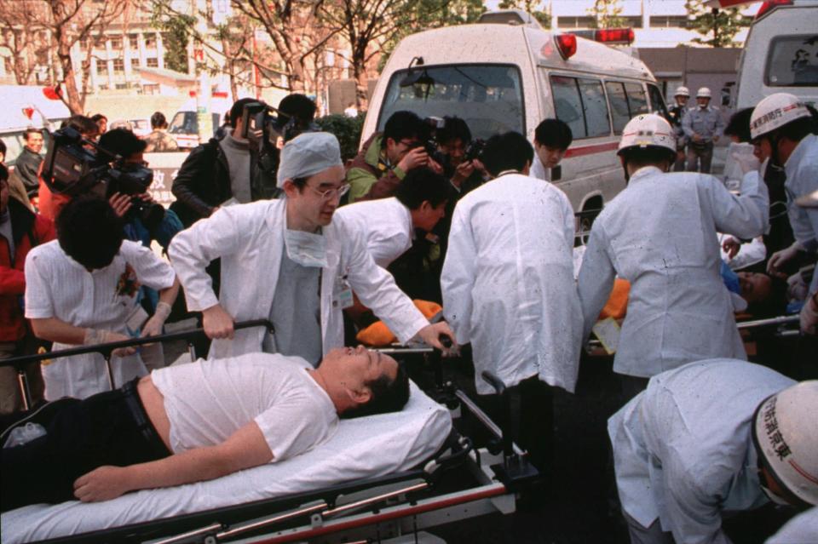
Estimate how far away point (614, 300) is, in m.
4.13
